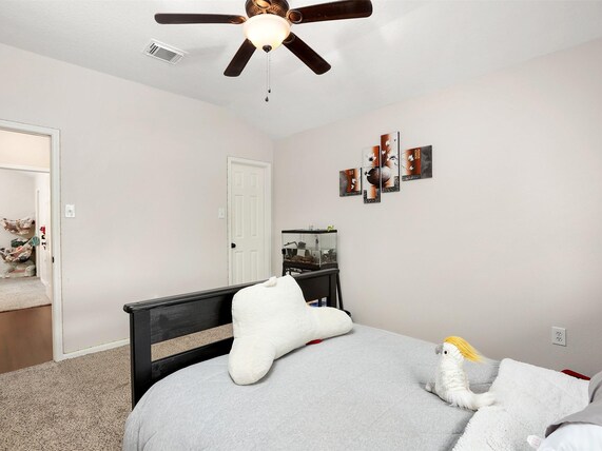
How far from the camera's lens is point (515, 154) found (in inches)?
94.3

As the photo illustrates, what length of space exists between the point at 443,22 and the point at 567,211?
1.54m

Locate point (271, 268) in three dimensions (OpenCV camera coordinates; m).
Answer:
(-0.41, 0.59, 4.46)

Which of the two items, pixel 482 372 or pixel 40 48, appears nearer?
pixel 482 372

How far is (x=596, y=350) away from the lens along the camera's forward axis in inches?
81.3

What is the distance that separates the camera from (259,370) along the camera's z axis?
3.94ft

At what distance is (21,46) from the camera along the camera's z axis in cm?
260

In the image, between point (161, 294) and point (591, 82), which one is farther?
point (161, 294)

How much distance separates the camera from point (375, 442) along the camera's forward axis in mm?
874

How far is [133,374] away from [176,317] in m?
0.26

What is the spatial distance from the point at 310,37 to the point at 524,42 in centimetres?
151

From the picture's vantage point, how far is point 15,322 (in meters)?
3.79

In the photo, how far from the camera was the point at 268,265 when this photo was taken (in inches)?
175

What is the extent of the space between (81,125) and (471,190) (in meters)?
3.45

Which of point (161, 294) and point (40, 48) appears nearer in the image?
point (40, 48)

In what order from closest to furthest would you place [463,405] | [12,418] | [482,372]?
1. [463,405]
2. [482,372]
3. [12,418]

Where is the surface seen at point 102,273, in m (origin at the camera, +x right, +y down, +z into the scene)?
(-1.86, 0.45, 3.03)

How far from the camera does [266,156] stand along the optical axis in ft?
14.3

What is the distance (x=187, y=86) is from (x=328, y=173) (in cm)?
176

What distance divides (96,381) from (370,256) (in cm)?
256

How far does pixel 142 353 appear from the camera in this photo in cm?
130

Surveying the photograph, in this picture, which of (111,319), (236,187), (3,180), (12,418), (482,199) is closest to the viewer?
(12,418)

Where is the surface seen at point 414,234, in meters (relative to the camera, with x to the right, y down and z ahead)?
(1.06, 0.08, 2.99)
